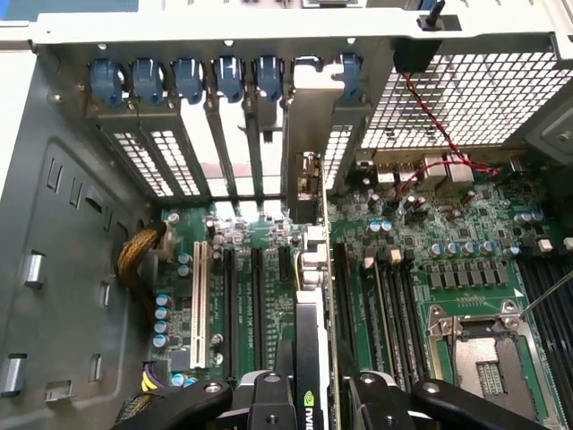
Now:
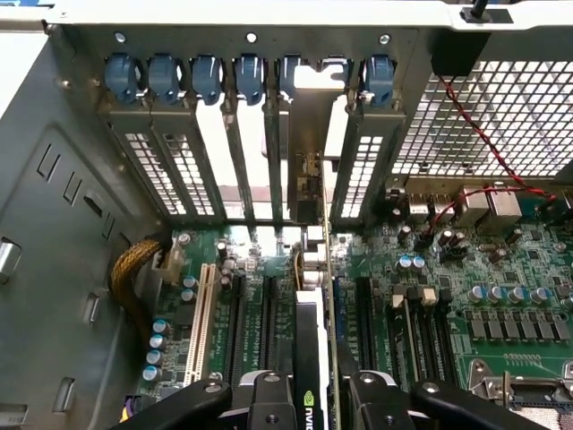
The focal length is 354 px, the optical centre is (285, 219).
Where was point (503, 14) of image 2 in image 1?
[454, 21]
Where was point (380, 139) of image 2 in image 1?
[350, 127]
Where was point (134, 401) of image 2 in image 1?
[151, 366]
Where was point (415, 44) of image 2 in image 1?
[379, 42]
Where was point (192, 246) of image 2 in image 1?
[181, 225]
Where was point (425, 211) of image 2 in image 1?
[392, 180]
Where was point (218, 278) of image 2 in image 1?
[210, 253]
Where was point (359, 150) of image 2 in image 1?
[331, 136]
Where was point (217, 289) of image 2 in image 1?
[210, 263]
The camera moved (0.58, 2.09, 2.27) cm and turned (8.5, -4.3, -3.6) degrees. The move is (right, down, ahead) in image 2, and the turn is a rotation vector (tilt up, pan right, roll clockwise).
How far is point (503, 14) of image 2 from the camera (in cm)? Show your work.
In image 1: (454, 21)
Lens distortion: small
Corrected for the turn = (454, 21) rotated by (-8.5, 4.3, 3.6) degrees = (486, 90)
Parallax in y = 90 - 14 = 76 px
Pixels from centre = 90 - 219 = -129 px
Depth = (focal length * move down - pixels from centre * move ahead) / parallax = (354 * 2.09 - (-129) * 2.27) / 76 = (739.86 - (-292.83)) / 76 = 1032.69 / 76 = 13.6 cm
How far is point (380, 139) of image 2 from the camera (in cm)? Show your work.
In image 1: (350, 127)
Lens distortion: small
Corrected for the turn = (350, 127) rotated by (-8.5, 4.3, 3.6) degrees = (380, 185)
Parallax in y = 185 - 139 = 46 px
Pixels from centre = 185 - 219 = -34 px
Depth = (focal length * move down - pixels from centre * move ahead) / parallax = (354 * 2.09 - (-34) * 2.27) / 46 = (739.86 - (-77.18)) / 46 = 817.04 / 46 = 17.8 cm
